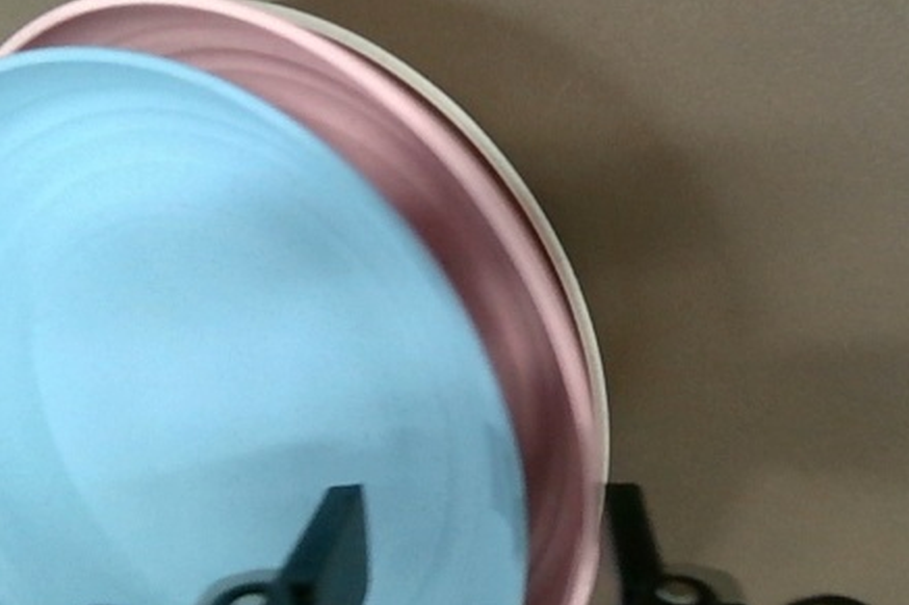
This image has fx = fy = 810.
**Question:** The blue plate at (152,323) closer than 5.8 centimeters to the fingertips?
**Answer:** No.

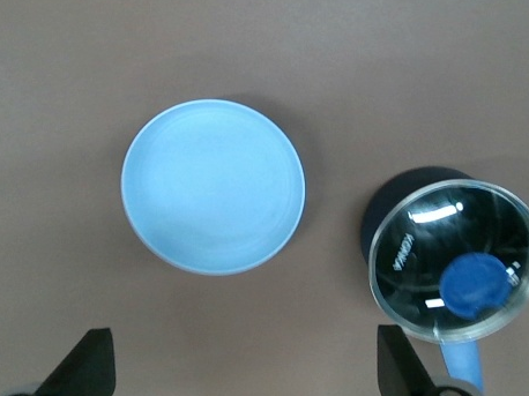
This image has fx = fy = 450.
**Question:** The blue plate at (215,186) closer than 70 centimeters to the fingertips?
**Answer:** Yes.

